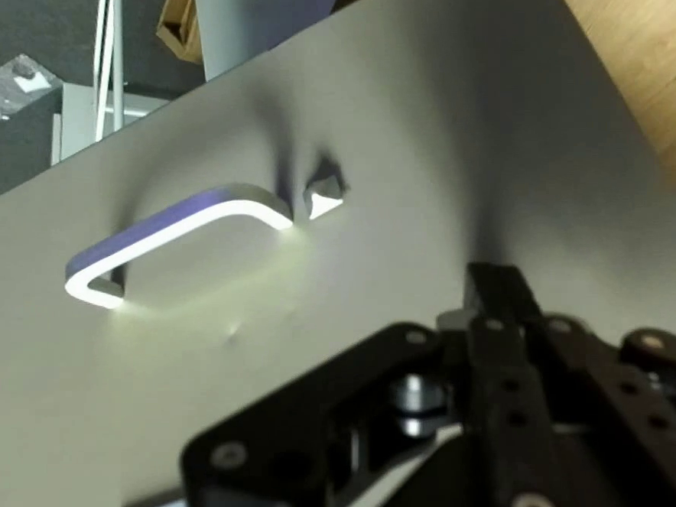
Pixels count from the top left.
**Say whether pixel 530,405 is located less than 40 mm from the camera that shot this.**
No.

**57 mm: is pixel 462,334 farther than that from the camera?**
Yes.

**Tell me how far into the scene pixel 554,447 sits, measured from the camera. Report lengths in millimeters.**
Approximately 80 mm.

**Which one is closer up, pixel 435,394 or pixel 479,379?**
Pixel 479,379.

